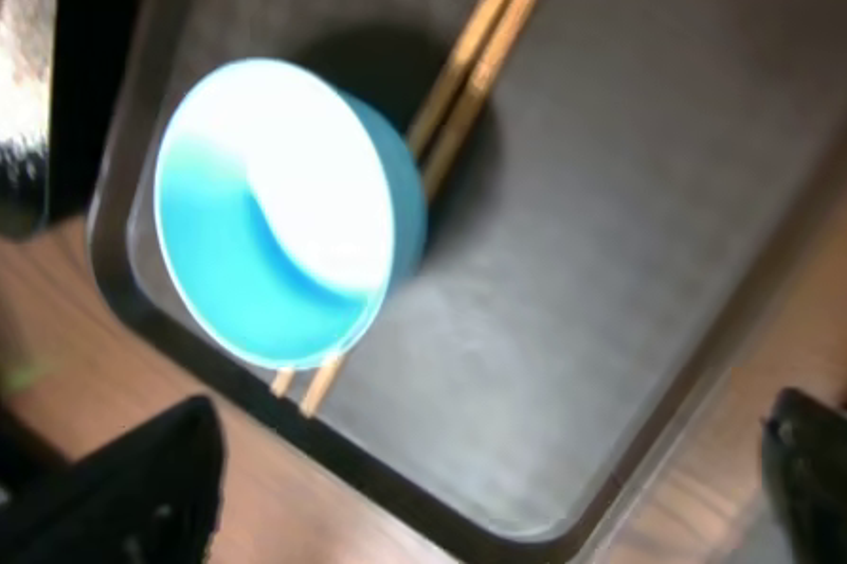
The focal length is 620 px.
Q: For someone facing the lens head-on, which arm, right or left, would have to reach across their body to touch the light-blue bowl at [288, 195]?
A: left
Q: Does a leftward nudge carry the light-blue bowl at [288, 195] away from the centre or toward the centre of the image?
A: away from the centre
